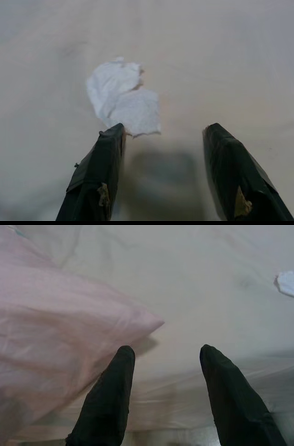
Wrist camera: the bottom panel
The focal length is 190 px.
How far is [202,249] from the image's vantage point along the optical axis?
14.16 inches

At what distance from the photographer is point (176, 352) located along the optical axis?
264mm

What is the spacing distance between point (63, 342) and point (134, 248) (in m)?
0.282

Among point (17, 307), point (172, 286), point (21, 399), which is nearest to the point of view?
point (17, 307)

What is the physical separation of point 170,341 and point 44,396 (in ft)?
0.572

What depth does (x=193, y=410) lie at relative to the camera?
339mm

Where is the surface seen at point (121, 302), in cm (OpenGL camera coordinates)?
(-3.1, 3.8, -21.7)

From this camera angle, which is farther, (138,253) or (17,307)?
(138,253)

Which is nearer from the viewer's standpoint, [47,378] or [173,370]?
[47,378]

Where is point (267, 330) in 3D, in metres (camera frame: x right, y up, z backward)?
(0.163, 0.006, -0.256)

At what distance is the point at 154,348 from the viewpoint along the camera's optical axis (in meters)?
0.272

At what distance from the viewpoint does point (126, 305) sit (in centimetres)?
21.6

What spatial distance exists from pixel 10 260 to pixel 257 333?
0.311 m

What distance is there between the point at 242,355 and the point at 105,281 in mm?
268

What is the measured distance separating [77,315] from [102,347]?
0.157 feet

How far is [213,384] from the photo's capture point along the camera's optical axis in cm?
8.3

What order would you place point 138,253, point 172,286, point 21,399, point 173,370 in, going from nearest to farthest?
point 21,399, point 173,370, point 172,286, point 138,253

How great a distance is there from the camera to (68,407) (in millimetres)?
280

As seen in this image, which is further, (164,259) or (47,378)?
(164,259)

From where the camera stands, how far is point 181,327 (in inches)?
11.04

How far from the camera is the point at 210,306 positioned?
0.952ft

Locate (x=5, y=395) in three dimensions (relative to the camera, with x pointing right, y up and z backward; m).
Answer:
(-0.145, -0.060, -0.187)

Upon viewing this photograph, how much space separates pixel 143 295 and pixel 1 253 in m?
0.195
